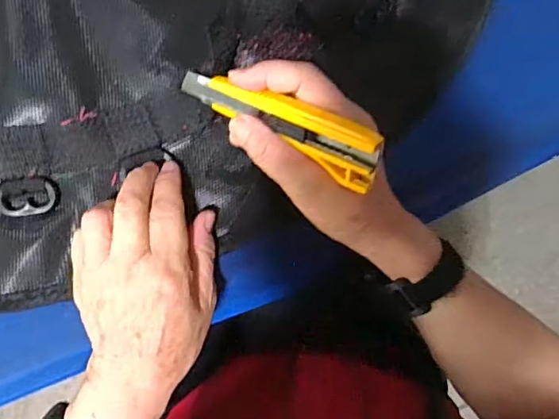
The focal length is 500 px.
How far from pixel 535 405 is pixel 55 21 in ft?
1.47

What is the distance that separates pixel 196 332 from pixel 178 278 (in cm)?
4.4

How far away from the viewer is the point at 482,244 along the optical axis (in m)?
1.19

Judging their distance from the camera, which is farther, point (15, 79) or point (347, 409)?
point (347, 409)

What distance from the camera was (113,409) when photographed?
1.044ft

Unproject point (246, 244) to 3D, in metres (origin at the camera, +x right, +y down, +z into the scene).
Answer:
(-0.030, 0.032, 0.453)

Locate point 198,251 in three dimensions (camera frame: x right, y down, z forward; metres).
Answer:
(-0.057, 0.030, 0.347)

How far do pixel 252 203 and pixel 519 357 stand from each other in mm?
244

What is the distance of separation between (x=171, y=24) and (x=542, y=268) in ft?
3.95

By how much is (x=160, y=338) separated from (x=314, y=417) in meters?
0.20

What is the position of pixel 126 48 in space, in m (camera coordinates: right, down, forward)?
(-0.112, -0.118, 0.363)

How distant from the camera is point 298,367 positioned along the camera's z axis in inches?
18.00

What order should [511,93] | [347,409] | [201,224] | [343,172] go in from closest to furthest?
[343,172]
[201,224]
[347,409]
[511,93]

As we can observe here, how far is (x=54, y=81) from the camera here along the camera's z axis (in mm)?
357

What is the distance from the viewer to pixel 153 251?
1.040ft

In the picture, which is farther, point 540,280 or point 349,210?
point 540,280

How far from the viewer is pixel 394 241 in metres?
0.34

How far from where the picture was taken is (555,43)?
51.7 cm

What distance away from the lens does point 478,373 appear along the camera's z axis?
0.38 metres

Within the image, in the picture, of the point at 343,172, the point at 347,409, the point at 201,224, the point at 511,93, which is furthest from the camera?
the point at 511,93

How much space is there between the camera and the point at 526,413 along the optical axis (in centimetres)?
37.0

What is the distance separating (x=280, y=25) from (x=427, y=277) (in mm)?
220
